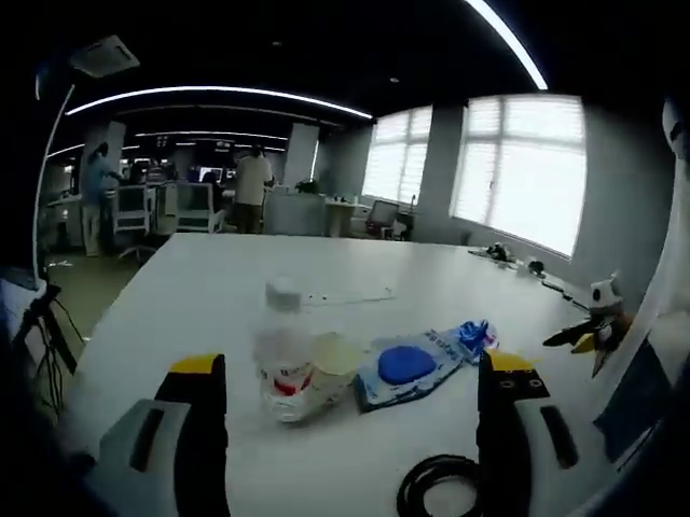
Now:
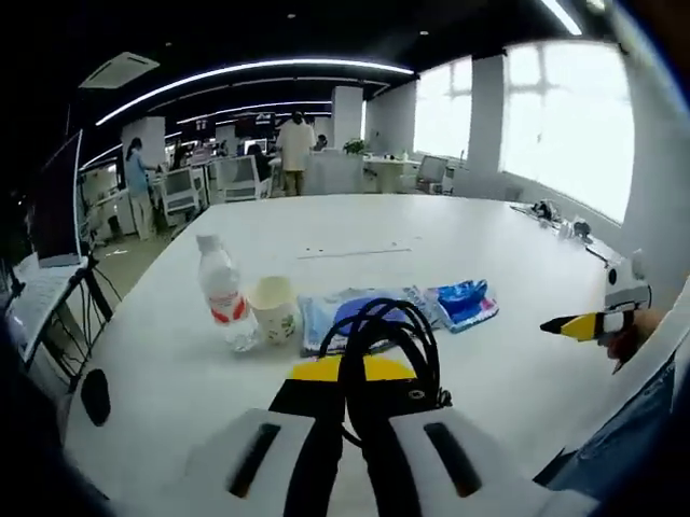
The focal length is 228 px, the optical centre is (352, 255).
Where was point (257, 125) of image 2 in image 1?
[215, 152]
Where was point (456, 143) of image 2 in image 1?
[408, 189]
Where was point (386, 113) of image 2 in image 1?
[338, 155]
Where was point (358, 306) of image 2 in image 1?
[395, 355]
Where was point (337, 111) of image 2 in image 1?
[291, 148]
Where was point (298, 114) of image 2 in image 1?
[257, 147]
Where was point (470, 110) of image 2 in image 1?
[425, 157]
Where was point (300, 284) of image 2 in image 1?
hidden
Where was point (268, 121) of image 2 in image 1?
[228, 149]
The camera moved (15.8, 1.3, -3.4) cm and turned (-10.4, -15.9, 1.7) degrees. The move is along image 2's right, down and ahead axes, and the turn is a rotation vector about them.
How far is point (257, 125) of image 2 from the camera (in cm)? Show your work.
In image 1: (215, 152)
Lens distortion: too large to triangulate
Depth ≈ 277.8 cm
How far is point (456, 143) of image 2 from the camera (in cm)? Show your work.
In image 1: (408, 189)
Lens distortion: too large to triangulate
Depth ≈ 304.3 cm
